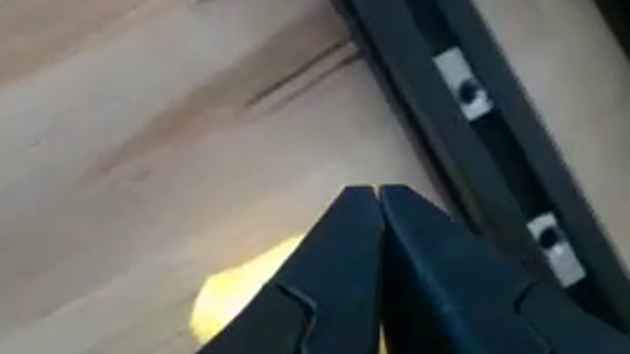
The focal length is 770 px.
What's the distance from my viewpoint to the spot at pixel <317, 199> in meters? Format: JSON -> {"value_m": 0.16}
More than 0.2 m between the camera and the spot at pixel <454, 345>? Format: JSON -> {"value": false}
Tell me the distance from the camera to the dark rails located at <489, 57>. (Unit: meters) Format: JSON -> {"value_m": 0.15}
